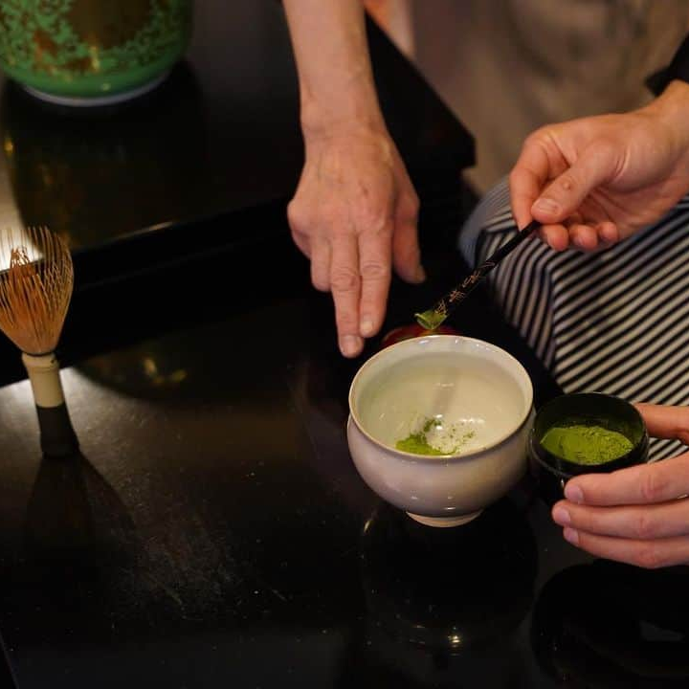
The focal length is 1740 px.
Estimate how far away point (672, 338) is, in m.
1.132
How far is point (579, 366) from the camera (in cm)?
112.9
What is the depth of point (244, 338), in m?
1.159
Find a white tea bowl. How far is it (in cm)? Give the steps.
Location: (451, 419)
Opposite edges: (422, 522), (456, 335)
Size in the image = √((456 − 422)² + (522 − 335)²) = 190 px
True size ≈ 11.1 cm
Distance = focal length × true size ÷ size in the image = 1740 × 11.1 ÷ 190 = 101.7 cm
